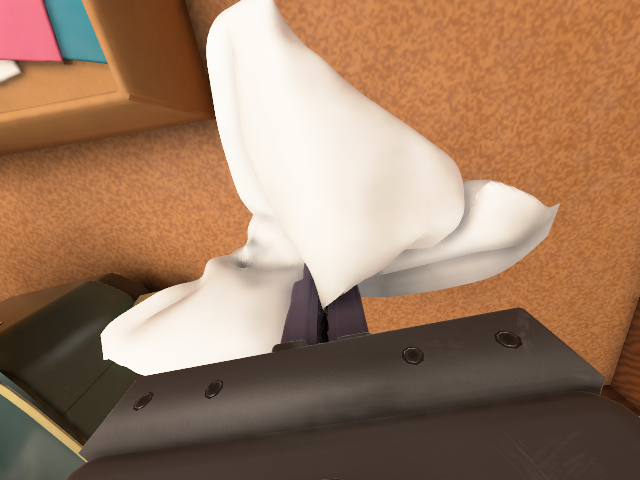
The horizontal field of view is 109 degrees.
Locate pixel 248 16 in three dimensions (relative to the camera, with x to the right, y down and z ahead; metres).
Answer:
(-0.025, -0.079, 0.081)

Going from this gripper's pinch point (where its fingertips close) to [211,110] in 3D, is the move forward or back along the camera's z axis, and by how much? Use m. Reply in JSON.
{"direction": "forward", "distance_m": 0.186}

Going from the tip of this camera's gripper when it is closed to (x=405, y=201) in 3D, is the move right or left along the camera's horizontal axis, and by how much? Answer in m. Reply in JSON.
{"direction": "right", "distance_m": 0.027}

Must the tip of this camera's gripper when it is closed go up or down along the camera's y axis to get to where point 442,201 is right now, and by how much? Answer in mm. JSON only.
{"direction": "up", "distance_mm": 31}

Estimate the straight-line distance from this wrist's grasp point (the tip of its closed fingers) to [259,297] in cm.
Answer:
4.7

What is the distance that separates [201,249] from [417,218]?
1.491 ft

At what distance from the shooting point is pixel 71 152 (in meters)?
0.384

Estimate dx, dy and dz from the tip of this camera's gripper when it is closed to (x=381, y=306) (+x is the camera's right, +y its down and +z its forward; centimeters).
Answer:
(12.8, 12.8, 34.5)

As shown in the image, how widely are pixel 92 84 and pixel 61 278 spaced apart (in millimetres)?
400

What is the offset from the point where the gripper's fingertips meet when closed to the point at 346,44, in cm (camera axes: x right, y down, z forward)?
(3.2, -28.9, 16.9)

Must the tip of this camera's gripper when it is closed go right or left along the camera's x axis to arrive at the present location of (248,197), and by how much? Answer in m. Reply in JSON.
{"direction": "left", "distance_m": 0.052}

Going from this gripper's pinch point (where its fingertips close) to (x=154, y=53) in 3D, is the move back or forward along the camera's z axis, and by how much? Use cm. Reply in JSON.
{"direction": "forward", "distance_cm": 8.0}

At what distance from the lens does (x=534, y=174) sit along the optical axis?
385 mm

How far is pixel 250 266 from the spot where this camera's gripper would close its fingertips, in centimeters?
6.3

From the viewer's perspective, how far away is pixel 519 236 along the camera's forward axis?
8.7cm

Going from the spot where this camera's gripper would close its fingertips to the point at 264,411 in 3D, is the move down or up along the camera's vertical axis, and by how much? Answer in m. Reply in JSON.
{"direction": "down", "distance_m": 0.021}

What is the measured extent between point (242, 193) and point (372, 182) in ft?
0.315

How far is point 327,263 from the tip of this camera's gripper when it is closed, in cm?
6.7

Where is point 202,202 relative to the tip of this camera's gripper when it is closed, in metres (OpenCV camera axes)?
(-0.216, -0.084, 0.262)

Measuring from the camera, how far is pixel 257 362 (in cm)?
6.3
